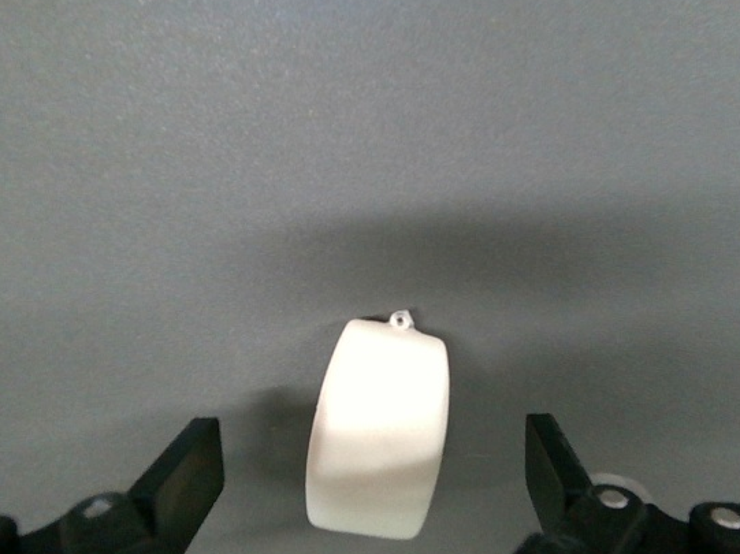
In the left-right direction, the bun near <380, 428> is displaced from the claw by 0.003 m to the right.
